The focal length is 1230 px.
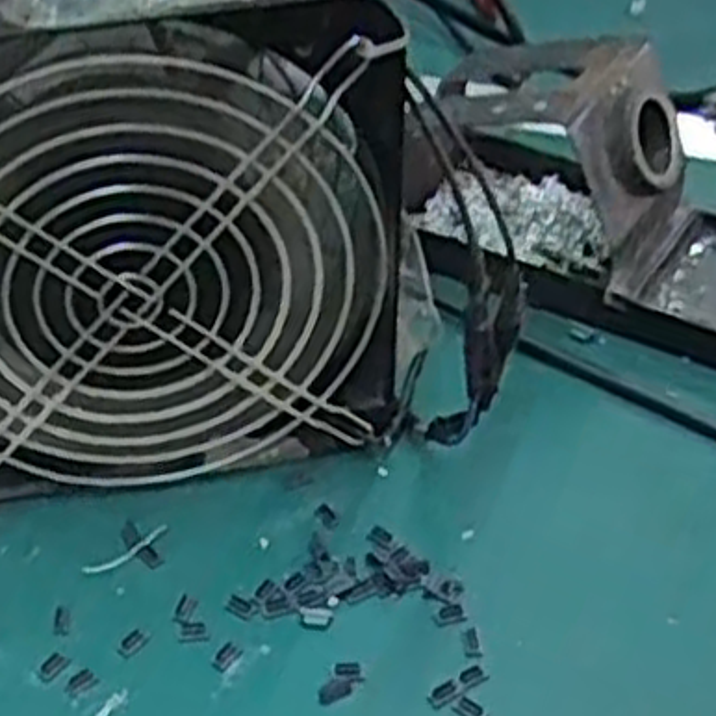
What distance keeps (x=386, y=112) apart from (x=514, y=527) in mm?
129

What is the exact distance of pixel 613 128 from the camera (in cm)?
41.6

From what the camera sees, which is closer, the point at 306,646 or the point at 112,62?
the point at 112,62

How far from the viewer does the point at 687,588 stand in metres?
0.35

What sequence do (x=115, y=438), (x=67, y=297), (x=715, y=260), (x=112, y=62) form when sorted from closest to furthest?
(x=112, y=62)
(x=67, y=297)
(x=115, y=438)
(x=715, y=260)

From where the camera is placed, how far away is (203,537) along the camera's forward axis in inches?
14.23

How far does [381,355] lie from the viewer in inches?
14.69

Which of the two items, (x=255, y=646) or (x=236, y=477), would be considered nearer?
(x=255, y=646)

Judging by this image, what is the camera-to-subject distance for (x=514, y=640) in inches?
13.23

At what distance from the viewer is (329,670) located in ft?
1.07

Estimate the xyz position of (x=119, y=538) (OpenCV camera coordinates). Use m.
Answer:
(-0.071, 0.054, 0.362)

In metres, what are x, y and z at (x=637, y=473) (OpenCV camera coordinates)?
(0.086, 0.036, 0.388)

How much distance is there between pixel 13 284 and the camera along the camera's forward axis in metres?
0.32

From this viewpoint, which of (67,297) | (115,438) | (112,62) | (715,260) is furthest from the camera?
(715,260)

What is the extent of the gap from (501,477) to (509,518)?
16 millimetres

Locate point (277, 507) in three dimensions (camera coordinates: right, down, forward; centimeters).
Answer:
(-2.4, 4.5, 37.2)

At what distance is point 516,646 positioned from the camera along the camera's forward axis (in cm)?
33.5

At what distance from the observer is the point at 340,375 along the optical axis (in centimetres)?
36.4

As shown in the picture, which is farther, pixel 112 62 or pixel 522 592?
pixel 522 592

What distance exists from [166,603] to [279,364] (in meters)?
0.08

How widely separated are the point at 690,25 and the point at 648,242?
30.4cm

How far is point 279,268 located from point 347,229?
21 millimetres

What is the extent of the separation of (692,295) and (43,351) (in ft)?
0.76
